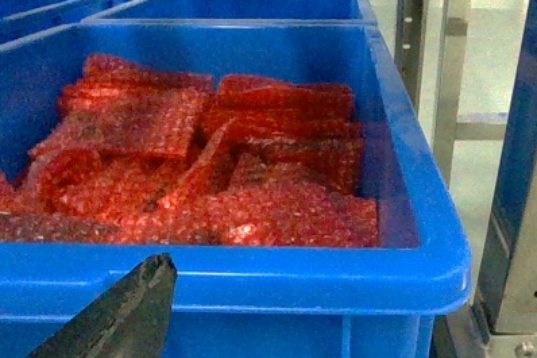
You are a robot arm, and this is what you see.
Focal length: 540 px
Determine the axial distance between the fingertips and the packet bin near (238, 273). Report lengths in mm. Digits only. 53
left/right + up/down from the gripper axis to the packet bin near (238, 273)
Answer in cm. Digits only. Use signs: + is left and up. +4.2, -4.8
